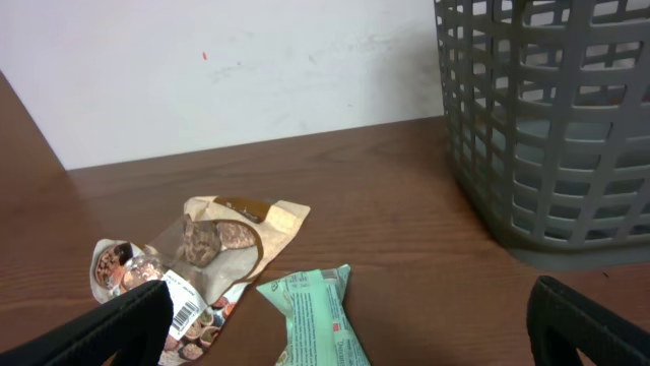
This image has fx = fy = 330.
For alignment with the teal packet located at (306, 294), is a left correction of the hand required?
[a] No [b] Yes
b
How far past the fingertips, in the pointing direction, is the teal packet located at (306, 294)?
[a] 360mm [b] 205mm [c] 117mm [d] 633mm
c
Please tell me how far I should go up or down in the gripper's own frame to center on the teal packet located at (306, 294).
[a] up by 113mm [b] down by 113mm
b
